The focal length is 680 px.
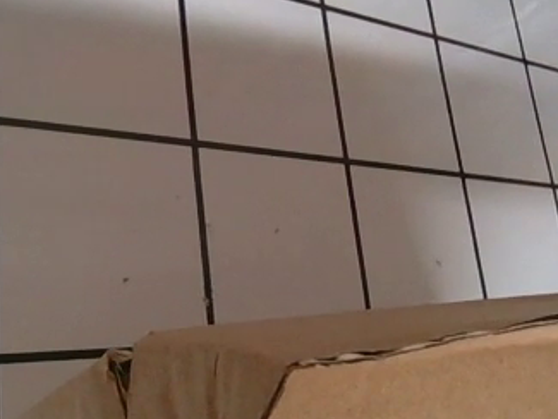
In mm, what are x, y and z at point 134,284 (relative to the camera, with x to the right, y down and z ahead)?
(-64, 33, 297)

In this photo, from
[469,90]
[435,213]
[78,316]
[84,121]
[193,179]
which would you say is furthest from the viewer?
[469,90]

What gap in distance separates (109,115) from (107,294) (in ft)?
0.276

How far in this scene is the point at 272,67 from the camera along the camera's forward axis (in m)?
0.381

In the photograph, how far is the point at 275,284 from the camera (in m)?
0.342

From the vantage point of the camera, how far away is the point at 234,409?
0.094 meters

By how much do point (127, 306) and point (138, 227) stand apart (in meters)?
0.037

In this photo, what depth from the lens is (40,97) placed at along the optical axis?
29.4cm

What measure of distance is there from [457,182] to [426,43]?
3.87 inches

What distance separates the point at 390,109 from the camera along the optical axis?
16.94 inches

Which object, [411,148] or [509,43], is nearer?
[411,148]

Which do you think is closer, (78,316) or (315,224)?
(78,316)

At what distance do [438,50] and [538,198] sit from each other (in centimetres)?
12.7

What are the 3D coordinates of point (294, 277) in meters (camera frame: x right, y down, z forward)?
(0.007, 0.035, 0.351)

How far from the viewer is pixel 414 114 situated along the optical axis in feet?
1.453

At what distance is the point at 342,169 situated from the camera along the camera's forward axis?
392 millimetres

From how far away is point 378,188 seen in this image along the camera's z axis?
405mm

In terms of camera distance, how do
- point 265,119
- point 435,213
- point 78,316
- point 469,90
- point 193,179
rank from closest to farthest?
point 78,316
point 193,179
point 265,119
point 435,213
point 469,90

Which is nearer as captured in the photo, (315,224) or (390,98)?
(315,224)

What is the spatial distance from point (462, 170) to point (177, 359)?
1.211ft

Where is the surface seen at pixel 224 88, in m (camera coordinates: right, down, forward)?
(-0.029, -0.063, 0.357)

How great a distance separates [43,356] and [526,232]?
0.341m

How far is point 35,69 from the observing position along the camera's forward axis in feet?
0.971
